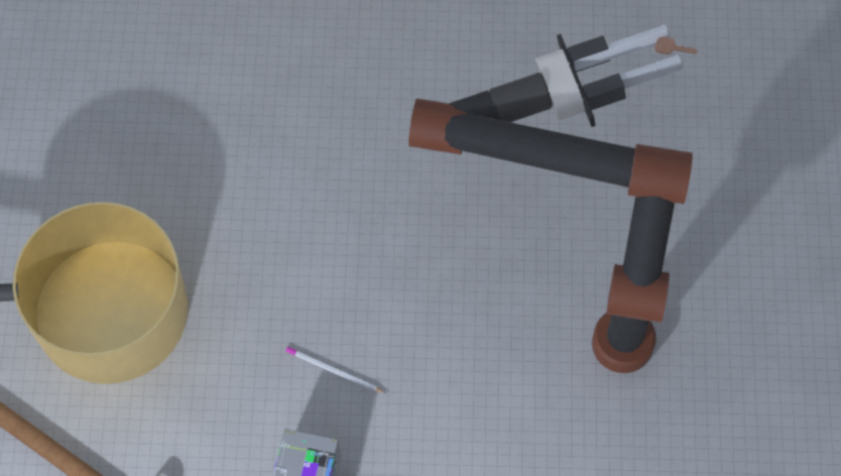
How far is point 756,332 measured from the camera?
2.213m

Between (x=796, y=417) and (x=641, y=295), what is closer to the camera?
(x=641, y=295)

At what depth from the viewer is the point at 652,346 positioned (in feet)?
7.119

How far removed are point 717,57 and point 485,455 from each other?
64.2 cm

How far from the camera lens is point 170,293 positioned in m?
2.233

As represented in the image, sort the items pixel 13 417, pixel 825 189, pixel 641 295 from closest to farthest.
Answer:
pixel 641 295
pixel 13 417
pixel 825 189

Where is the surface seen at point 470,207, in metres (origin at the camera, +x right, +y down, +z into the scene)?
(0.065, -0.039, 2.283)

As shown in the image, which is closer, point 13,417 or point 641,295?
point 641,295

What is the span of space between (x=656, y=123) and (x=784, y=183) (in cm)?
18.6

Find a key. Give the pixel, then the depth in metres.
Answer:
[670,46], 2.116 metres

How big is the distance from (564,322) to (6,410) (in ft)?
2.300

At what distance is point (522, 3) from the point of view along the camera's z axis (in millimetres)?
2403

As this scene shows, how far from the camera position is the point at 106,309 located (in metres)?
2.225

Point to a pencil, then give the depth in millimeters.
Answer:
(333, 370), 2189 millimeters

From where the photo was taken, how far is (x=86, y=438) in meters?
2.162

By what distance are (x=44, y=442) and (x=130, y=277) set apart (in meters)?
0.243

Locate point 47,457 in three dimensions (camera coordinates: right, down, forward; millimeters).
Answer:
(-453, 267, 2132)

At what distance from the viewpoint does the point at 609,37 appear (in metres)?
2.382

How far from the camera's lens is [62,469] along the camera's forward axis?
212.7 cm
